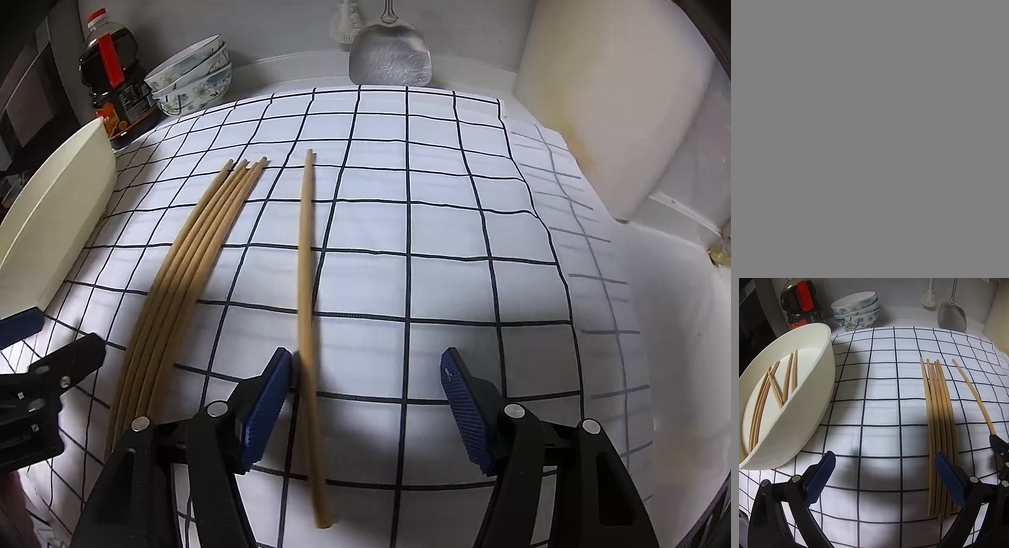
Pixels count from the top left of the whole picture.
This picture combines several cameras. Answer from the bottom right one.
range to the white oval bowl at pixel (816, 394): 126 mm
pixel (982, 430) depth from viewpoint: 132 mm
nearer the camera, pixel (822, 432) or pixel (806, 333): pixel (822, 432)
